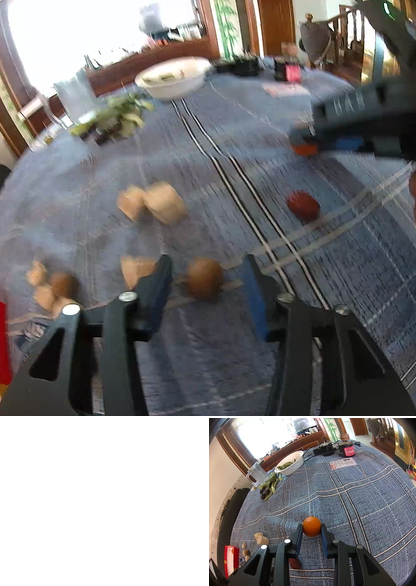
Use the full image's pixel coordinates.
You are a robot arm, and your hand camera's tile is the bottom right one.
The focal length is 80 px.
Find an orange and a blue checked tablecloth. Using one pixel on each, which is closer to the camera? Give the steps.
Orange: at (312, 524), depth ≈ 10.8 cm
Blue checked tablecloth: at (358, 502), depth ≈ 13.0 cm
Comparison: 10.8 < 13.0
Closer: orange
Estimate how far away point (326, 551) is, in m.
0.068
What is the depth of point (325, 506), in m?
0.154
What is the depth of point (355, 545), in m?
0.095
